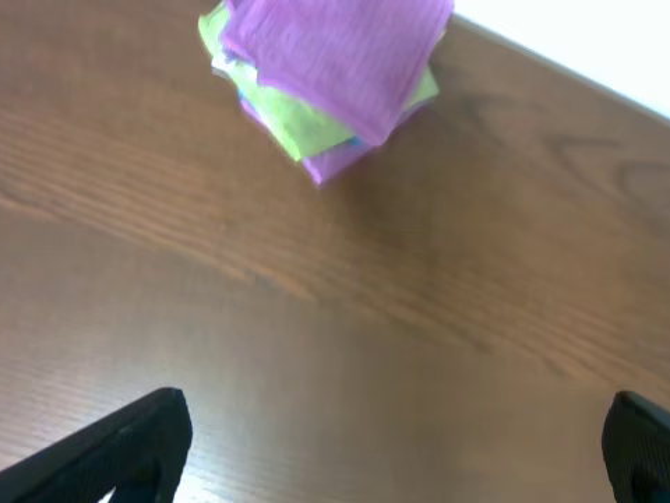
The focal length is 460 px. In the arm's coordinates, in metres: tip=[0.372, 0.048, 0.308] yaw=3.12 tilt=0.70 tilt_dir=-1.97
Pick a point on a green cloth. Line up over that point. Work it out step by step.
Green cloth: at (307, 132)
Where the gripper would land: (279, 355)
Offset right in the image ~ 0.008 m
Offset up in the image ~ 0.179 m
Image right, in the arm's axes = (cos(yaw), sin(yaw)) = (cos(3.12), sin(3.12)) = (-1.000, 0.022)
Image up, in the arm's axes = (-sin(yaw), cos(yaw)) = (-0.022, -1.000)
Move = offset right * image right + offset up * image up = 0.008 * (-1.000, 0.022) + 0.179 * (-0.022, -1.000) = (-0.012, -0.179) m
Goal = tip + move = (0.372, 0.048) + (-0.012, -0.179) = (0.360, -0.131) m
Length of the move = sqrt((-0.012)**2 + (-0.179)**2) = 0.179 m
Lined up already (within 0.02 m)? 0.179 >= 0.02, so no
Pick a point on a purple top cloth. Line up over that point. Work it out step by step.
Purple top cloth: at (335, 50)
Where the gripper would land: (279, 355)
Offset right in the image ~ 0.020 m
Offset up in the image ~ 0.223 m
Image right, in the arm's axes = (cos(yaw), sin(yaw)) = (cos(3.12), sin(3.12)) = (-1.000, 0.022)
Image up, in the arm's axes = (-sin(yaw), cos(yaw)) = (-0.022, -1.000)
Move = offset right * image right + offset up * image up = 0.020 * (-1.000, 0.022) + 0.223 * (-0.022, -1.000) = (-0.025, -0.223) m
Goal = tip + move = (0.372, 0.048) + (-0.025, -0.223) = (0.347, -0.175) m
Length of the move = sqrt((-0.025)**2 + (-0.223)**2) = 0.224 m
Lined up already (within 0.02 m)? 0.224 >= 0.02, so no
